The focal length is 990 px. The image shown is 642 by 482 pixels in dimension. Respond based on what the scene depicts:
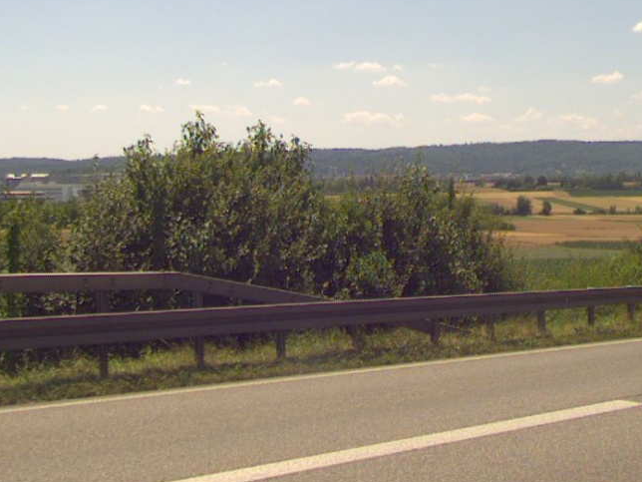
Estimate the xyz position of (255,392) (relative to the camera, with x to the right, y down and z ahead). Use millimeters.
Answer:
(-667, 1462, 9925)

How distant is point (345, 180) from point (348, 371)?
320 inches

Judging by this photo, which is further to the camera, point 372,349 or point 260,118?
point 260,118

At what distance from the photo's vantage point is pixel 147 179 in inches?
578

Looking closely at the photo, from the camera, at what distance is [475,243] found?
20.8 metres

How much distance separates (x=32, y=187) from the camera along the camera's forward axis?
16.4 metres

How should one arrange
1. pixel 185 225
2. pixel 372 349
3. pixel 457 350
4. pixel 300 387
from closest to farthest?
1. pixel 300 387
2. pixel 372 349
3. pixel 457 350
4. pixel 185 225

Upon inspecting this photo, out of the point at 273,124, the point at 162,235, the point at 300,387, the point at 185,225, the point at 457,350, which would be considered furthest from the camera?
the point at 273,124

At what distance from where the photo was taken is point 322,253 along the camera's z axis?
57.6ft

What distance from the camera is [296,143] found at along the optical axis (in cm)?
1870

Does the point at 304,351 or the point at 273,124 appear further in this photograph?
the point at 273,124

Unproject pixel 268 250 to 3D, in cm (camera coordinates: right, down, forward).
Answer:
(-82, 15, 1536)

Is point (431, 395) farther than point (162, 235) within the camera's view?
No

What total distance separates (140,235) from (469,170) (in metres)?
8.31

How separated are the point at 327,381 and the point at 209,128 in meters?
7.41

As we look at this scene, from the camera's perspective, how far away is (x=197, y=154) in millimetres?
16030

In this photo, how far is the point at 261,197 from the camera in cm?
1598

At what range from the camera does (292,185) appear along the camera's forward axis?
18.0m

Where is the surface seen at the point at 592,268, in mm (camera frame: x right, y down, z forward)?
(7404, 727, 27300)

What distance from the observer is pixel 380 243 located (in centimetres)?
1899

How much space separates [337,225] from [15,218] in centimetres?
669

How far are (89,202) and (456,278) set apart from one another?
7.63 m

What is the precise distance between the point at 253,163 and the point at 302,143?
51.6 inches
